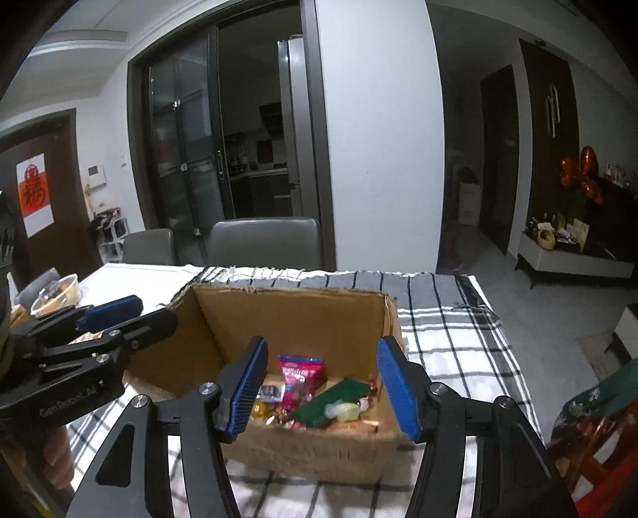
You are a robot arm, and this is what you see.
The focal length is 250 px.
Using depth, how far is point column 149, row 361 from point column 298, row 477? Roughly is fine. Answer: 19 cm or so.
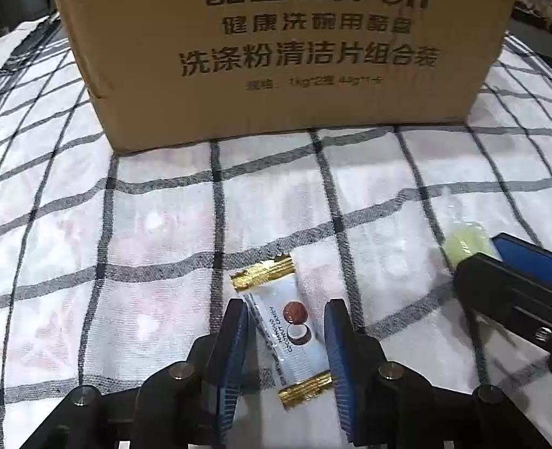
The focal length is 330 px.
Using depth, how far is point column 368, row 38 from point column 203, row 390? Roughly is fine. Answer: 16 cm or so.
